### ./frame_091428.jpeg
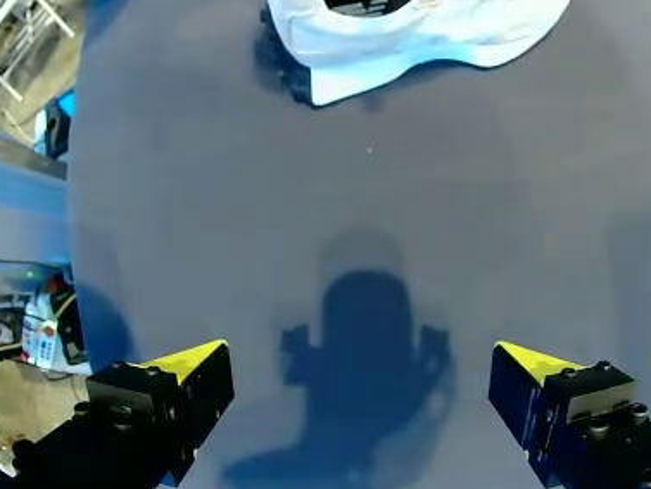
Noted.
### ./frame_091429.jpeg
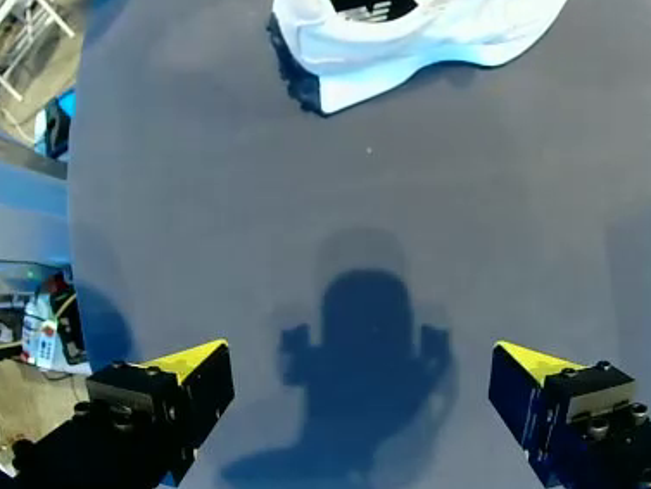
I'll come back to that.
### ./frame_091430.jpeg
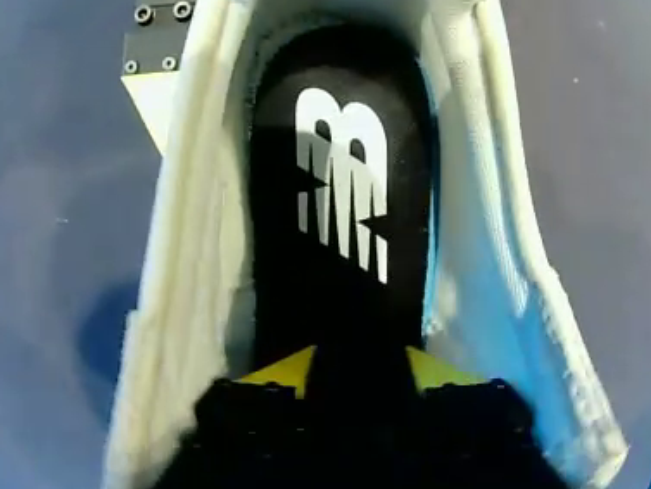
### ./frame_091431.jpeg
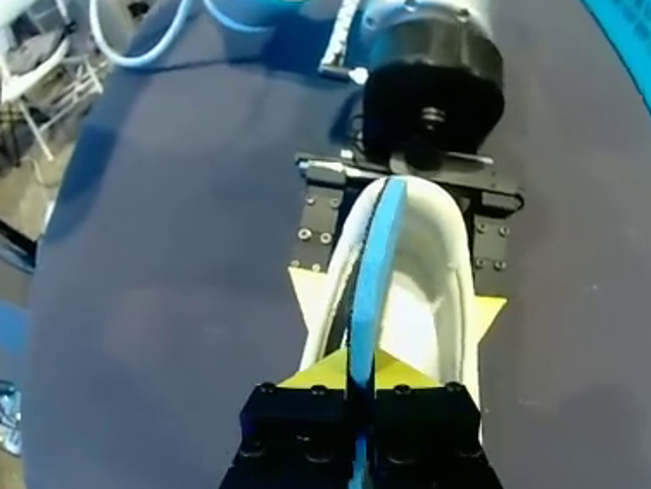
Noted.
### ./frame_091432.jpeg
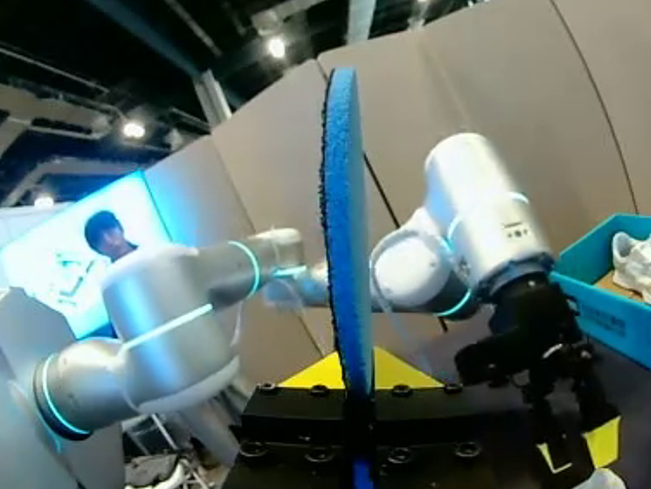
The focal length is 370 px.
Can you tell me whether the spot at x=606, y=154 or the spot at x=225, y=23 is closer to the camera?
The spot at x=606, y=154

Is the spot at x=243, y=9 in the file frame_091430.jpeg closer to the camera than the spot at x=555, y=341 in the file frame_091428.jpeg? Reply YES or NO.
YES

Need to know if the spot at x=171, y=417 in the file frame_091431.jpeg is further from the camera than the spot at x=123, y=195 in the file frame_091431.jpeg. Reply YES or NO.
NO

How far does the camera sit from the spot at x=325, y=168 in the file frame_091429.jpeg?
Around 0.280 m

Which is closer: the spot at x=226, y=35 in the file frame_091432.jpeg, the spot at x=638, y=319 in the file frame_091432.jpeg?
The spot at x=638, y=319 in the file frame_091432.jpeg

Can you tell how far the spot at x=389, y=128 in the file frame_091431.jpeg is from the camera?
Around 0.177 m

